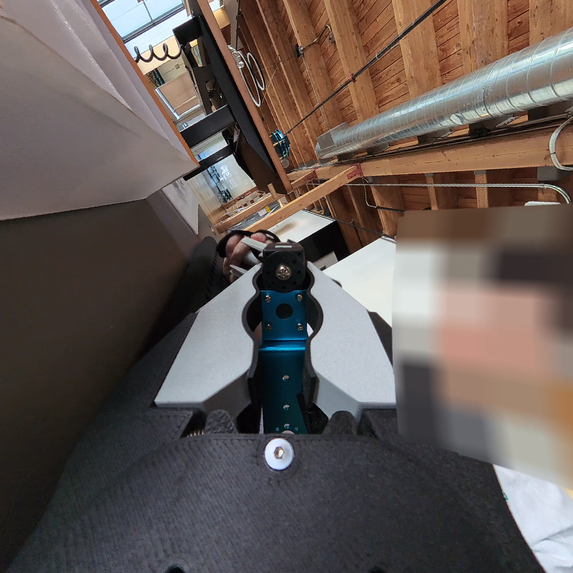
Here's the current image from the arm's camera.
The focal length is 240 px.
For my depth test, please say which of the spot at pixel 91,212 and the spot at pixel 285,420 is the farther object.
Answer:
the spot at pixel 91,212
depth from camera for the spot at pixel 571,129
Give it in centimetres.
Answer:
156.7cm
How far off is the spot at pixel 485,37 from the spot at pixel 329,296 in centimetres?
Answer:
319.9cm
Nearer to camera: the spot at pixel 485,37, or the spot at pixel 94,110?
Answer:
the spot at pixel 94,110
distance camera the spot at pixel 329,296
Give it in centimetres.
Answer:
10.3cm
what depth is the spot at pixel 27,407 at
Give it in centimetres.
Answer:
8.9cm
Distance between the spot at pixel 571,129 and the spot at pixel 285,420 please
Give it in centimetres.
Answer:
259.9cm
